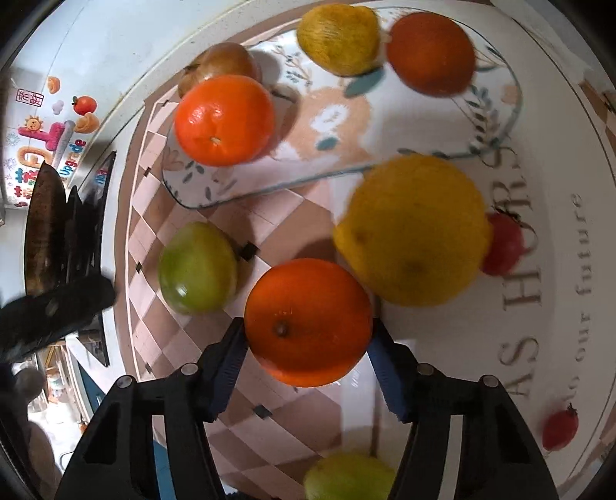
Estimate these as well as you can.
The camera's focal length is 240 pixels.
For the spot at pixel 285,421 versus the spot at pixel 400,274, the deeper object is the spot at pixel 285,421.
The picture puts the spot at pixel 254,274 at a depth of sixteen centimetres.
In terms of distance to the camera, between the spot at pixel 438,89 and the spot at pixel 426,283 the larger belongs to the spot at pixel 438,89.
Going straight from the spot at pixel 400,274 to the spot at pixel 285,421 covers fourteen centimetres.
